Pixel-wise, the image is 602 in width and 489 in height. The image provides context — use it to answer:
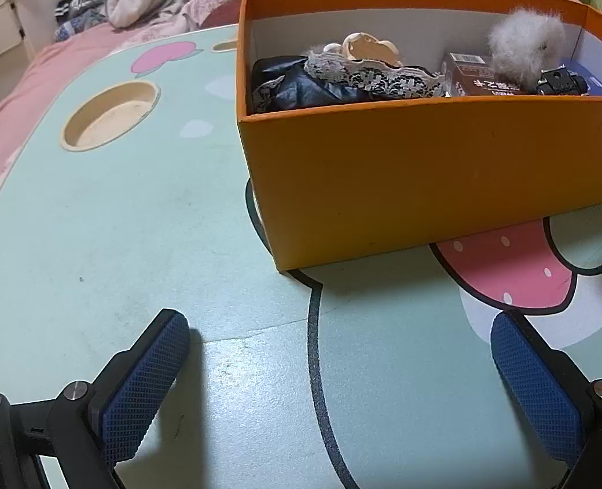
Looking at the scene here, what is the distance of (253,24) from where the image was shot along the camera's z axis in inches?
6.36

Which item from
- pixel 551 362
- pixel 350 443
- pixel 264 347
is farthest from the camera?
pixel 264 347

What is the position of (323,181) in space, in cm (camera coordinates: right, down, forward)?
(0.6, -1.7, 9.6)

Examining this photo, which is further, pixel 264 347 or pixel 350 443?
pixel 264 347

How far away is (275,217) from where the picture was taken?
0.348 ft

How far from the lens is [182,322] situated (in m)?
0.11

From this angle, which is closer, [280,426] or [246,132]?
[246,132]

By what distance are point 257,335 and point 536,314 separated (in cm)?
10.1

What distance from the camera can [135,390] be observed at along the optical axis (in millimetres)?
80

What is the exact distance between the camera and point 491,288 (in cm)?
11.9

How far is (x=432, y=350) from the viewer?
0.11 m

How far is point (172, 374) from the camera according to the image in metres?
0.10

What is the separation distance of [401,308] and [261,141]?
0.243ft

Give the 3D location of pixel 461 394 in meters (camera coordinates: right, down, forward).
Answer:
(0.049, 0.049, 0.099)

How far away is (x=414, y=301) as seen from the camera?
120 millimetres

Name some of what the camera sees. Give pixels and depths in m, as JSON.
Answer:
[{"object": "brown packet", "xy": [475, 78], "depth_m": 0.160}, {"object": "grey fluffy ball", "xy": [527, 40], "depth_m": 0.139}, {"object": "pale green cartoon table", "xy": [122, 223], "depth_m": 0.153}, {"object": "orange box", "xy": [458, 159], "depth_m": 0.094}]

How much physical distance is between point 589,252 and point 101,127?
29.5 centimetres

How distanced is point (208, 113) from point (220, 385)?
151 mm
